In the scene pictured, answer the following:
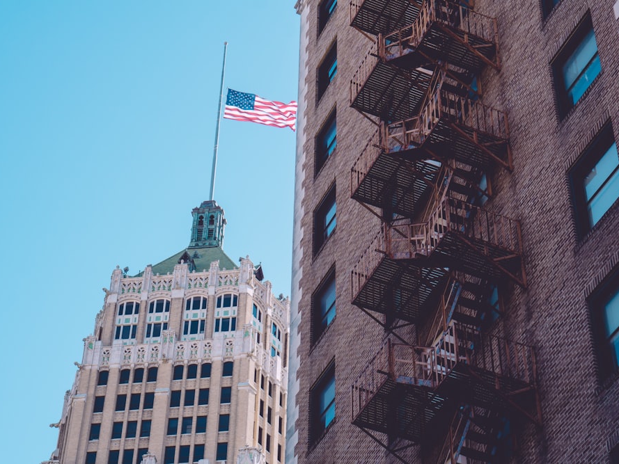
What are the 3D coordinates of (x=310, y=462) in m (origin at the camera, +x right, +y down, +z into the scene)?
(0.04, 6.10, 31.83)

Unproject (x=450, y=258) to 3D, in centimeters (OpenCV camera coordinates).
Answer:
(296, 55, 2516)

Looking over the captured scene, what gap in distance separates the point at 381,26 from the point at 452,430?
13.4 metres

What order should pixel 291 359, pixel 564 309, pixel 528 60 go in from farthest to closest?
pixel 291 359 > pixel 528 60 > pixel 564 309

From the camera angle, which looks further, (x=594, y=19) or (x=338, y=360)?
(x=338, y=360)

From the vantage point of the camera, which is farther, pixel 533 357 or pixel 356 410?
pixel 356 410

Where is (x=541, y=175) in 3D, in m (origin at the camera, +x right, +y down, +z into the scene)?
(4.81, -1.17, 24.88)

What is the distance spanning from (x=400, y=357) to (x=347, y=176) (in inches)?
308

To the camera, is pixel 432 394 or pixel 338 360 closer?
pixel 432 394

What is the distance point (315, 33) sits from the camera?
140 feet

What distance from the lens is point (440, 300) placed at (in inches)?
1083

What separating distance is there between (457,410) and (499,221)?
4.16 metres

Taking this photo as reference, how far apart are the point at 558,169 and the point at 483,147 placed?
99.2 inches

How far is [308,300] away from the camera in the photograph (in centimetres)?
3553

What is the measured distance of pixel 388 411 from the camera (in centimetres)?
2601

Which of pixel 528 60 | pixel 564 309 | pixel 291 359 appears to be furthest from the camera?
pixel 291 359

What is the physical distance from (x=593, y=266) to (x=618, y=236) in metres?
0.77

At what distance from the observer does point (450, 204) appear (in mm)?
27559

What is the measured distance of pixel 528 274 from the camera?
950 inches

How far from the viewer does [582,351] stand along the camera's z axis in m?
21.4

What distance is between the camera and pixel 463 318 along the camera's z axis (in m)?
25.6

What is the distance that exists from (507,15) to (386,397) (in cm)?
994

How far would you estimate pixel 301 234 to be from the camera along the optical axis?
125ft
